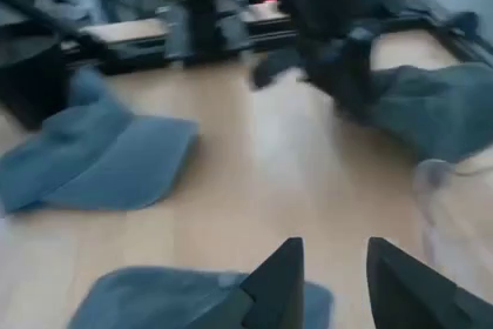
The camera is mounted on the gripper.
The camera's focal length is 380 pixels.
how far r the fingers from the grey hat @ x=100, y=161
36.2 cm.
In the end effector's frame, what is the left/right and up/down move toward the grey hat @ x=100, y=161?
Left by 22.0 cm; down by 4.9 cm.
